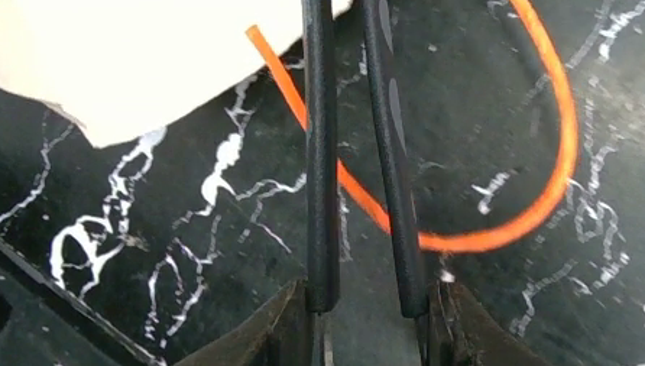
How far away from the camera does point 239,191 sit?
0.249 m

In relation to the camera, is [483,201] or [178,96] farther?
[178,96]

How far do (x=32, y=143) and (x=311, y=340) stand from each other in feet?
0.639

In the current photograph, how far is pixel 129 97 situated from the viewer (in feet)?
0.830

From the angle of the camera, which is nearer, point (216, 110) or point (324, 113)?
point (324, 113)

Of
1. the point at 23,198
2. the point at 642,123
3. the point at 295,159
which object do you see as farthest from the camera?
the point at 23,198

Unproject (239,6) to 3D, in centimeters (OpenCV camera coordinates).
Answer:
(-3.0, -6.6, 24.5)

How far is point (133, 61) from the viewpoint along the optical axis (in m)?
0.254

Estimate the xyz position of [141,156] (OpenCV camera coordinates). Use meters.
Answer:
(-0.072, -0.010, 0.265)

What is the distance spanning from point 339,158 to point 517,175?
65 millimetres

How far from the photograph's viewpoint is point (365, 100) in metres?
0.231

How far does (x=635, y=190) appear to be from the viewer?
19.7 centimetres

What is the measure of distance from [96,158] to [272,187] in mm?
80

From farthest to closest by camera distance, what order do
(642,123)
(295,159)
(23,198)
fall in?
(23,198) > (295,159) > (642,123)

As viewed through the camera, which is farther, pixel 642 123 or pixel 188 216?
pixel 188 216

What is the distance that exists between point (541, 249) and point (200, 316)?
136mm

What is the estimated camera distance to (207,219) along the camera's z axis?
0.254 meters

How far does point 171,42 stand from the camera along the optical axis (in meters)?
0.251

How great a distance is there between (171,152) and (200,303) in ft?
0.199

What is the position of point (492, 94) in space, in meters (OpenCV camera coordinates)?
(0.059, -0.031, 0.214)

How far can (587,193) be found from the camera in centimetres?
20.2

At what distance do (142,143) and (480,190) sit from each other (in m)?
0.137

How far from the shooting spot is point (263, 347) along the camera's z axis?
0.099m
